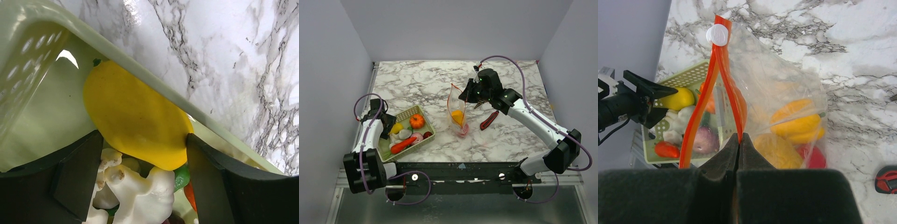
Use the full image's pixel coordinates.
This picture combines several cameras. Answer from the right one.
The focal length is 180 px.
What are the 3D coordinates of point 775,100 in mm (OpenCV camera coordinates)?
(51, -25, 355)

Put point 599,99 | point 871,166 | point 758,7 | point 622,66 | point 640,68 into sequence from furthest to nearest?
point 640,68 > point 622,66 > point 758,7 > point 599,99 > point 871,166

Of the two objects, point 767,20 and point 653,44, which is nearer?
point 767,20

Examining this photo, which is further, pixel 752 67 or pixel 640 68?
pixel 640 68

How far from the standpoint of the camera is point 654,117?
0.458 meters

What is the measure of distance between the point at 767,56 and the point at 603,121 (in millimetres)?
353

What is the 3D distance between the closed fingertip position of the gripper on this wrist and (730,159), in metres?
0.060

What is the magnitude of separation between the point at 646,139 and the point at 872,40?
0.573 metres

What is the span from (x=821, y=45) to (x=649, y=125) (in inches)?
16.69

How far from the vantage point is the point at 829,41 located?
333 millimetres

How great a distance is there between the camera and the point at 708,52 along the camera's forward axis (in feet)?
1.617

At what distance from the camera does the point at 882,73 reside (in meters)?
0.291

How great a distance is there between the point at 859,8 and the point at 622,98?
1.608 feet

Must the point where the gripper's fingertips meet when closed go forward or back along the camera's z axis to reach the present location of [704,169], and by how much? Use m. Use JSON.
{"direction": "back", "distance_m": 0.072}

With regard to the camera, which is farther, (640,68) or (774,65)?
(640,68)

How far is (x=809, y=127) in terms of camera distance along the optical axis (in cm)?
28.2

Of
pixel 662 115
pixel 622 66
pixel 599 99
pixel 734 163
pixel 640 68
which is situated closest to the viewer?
pixel 734 163

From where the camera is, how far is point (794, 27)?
367mm

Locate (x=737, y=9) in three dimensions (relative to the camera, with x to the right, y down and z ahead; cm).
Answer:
(-2.6, -25.3, 44.2)

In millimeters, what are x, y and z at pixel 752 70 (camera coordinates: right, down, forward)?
(9, -91, 399)

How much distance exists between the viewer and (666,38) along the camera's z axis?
0.593 meters

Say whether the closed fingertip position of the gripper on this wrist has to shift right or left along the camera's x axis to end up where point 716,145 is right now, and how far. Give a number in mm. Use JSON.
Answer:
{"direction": "left", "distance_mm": 70}

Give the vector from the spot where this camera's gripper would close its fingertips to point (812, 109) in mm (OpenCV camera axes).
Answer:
(114, -26, 160)

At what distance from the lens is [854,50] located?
0.312m

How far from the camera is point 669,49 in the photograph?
0.584m

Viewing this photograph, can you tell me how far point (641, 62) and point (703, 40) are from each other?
27.3cm

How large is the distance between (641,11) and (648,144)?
0.419 m
